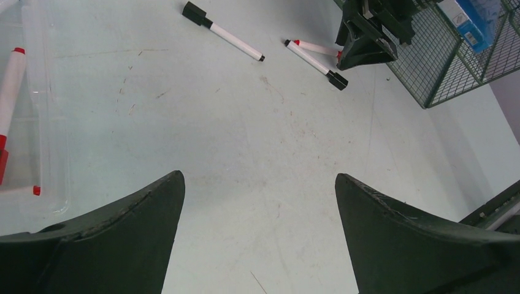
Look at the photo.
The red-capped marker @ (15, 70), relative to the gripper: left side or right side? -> left
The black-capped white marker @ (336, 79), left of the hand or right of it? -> right
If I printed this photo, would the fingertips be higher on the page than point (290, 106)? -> no
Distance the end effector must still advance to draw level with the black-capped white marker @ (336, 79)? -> roughly 8.7 inches
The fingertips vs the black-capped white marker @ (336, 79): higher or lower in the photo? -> lower
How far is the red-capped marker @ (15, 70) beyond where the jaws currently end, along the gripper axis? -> roughly 3.7 inches
